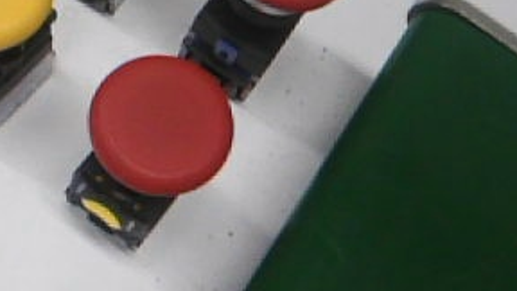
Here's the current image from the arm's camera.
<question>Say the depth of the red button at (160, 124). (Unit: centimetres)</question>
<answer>I'd estimate 23.3 cm.</answer>
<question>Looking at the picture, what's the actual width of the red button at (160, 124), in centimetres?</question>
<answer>3.7 cm</answer>
